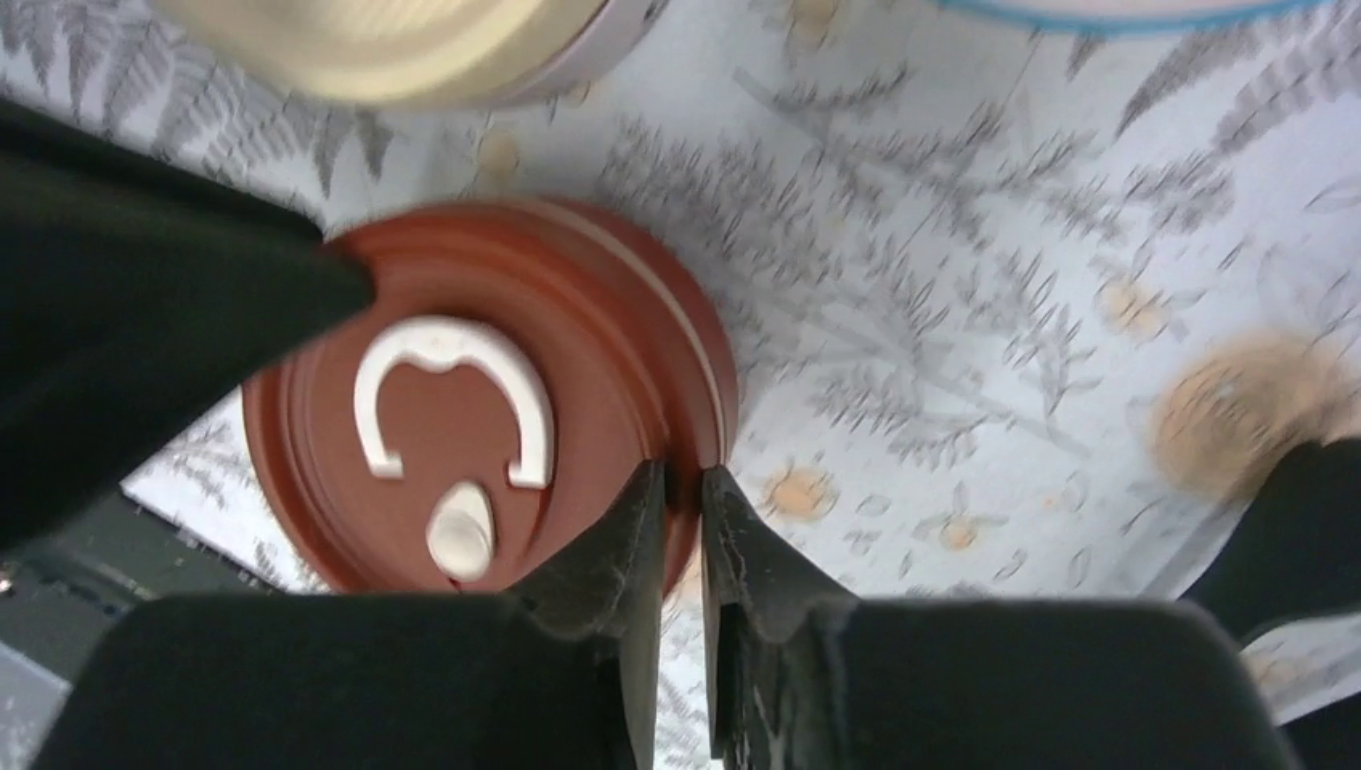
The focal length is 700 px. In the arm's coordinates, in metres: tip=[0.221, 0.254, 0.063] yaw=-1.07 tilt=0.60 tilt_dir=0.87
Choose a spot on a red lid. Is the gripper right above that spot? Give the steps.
Red lid: pixel (456, 425)
Where the gripper would land: (721, 412)
Offset right in the image ≈ -0.052 m
Offset up in the image ≈ 0.009 m
Image right, in the arm's axes = (cos(yaw), sin(yaw)) = (cos(-1.07), sin(-1.07)) = (0.480, -0.877)
Image up, in the arm's axes = (-sin(yaw), cos(yaw)) = (0.877, 0.480)
Move = offset right · image right + offset up · image up = -0.052 · (0.480, -0.877) + 0.009 · (0.877, 0.480) = (-0.017, 0.050) m
New position = tip + move = (0.221, 0.254) + (-0.017, 0.050) = (0.204, 0.304) m
Length of the move = √((-0.017)² + 0.050²) = 0.053 m
Lined up (within 0.02 m)? 0.053 ≥ 0.02, so no
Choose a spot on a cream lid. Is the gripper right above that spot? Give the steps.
Cream lid: pixel (376, 52)
Where the gripper would land: (721, 412)
Offset right in the image ≈ -0.058 m
Offset up in the image ≈ 0.085 m
Image right, in the arm's axes = (cos(yaw), sin(yaw)) = (cos(-1.07), sin(-1.07)) = (0.480, -0.877)
Image up, in the arm's axes = (-sin(yaw), cos(yaw)) = (0.877, 0.480)
Move = offset right · image right + offset up · image up = -0.058 · (0.480, -0.877) + 0.085 · (0.877, 0.480) = (0.047, 0.092) m
New position = tip + move = (0.221, 0.254) + (0.047, 0.092) = (0.268, 0.346) m
Length of the move = √(0.047² + 0.092²) = 0.103 m
Lined up (within 0.02 m)? 0.103 ≥ 0.02, so no
